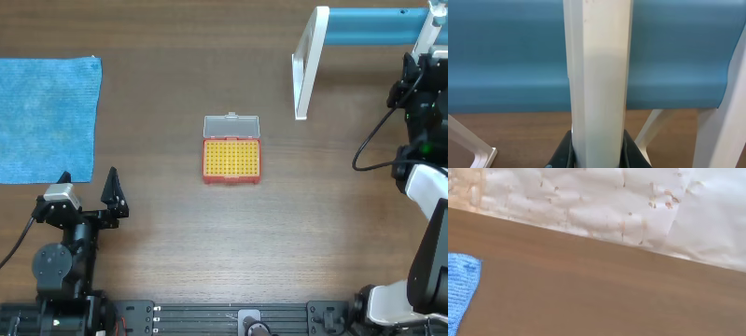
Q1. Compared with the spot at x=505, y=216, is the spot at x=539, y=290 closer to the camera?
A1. Yes.

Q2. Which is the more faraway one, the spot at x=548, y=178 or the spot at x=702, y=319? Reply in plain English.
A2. the spot at x=548, y=178

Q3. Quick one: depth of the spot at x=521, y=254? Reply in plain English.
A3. Estimated at 19.3 inches.

